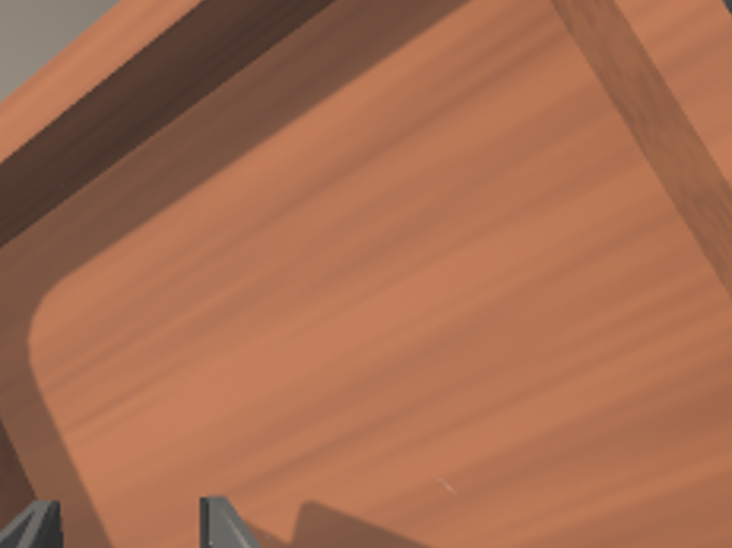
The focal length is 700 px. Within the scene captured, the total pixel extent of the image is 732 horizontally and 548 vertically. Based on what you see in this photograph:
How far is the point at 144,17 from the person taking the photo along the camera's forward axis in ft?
0.320

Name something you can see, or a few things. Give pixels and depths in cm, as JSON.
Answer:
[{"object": "tray", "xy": [438, 343], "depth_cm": 11.2}]

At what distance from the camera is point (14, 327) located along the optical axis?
0.413 feet

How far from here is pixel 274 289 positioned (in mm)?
117

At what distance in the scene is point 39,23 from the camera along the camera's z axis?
13.1cm

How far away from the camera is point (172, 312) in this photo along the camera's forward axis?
0.120 meters

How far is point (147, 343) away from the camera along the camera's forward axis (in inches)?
4.76
